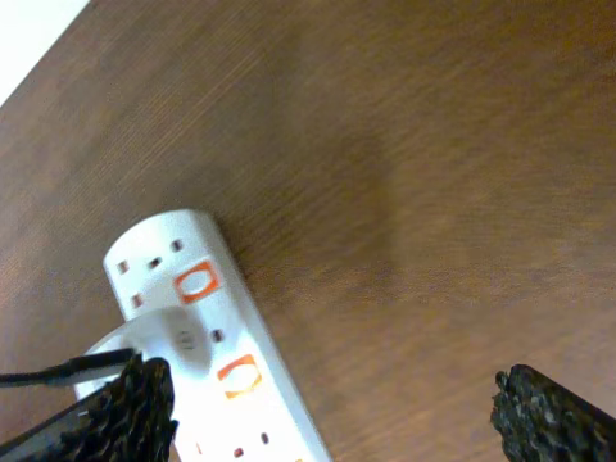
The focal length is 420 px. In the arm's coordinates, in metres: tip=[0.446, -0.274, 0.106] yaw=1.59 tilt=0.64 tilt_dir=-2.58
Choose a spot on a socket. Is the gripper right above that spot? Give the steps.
Socket: at (196, 326)
Going straight down, the gripper lands at: (429, 327)
Offset right in the picture ≈ -0.108 m
Offset up in the picture ≈ -0.001 m
Picture right, in the arm's axes = (cos(yaw), sin(yaw)) = (cos(1.59), sin(1.59)) = (-0.019, 1.000)
Picture up, in the arm's axes = (-sin(yaw), cos(yaw)) = (-1.000, -0.019)
Move = offset right * picture right + offset up * picture up = -0.108 * (-0.019, 1.000) + (-0.001) * (-1.000, -0.019) = (0.003, -0.108) m
Target = tip + move = (0.446, -0.274) + (0.003, -0.108) = (0.449, -0.382) m
Length of the move = sqrt(0.003^2 + (-0.108)^2) = 0.108 m
Lined up (within 0.02 m)? 0.108 >= 0.02, so no
